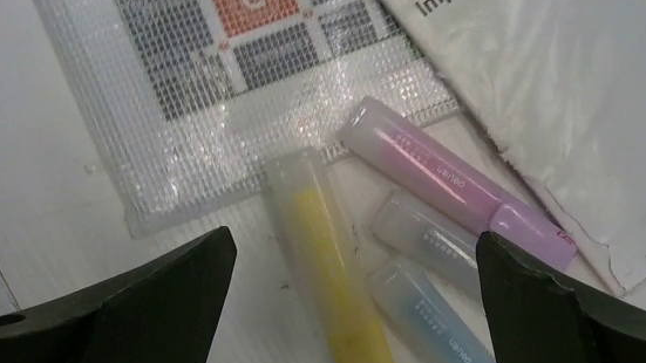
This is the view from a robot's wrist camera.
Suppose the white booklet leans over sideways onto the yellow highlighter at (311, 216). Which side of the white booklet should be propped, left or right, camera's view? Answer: left
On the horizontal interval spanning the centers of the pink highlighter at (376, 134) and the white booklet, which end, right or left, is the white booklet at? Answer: right
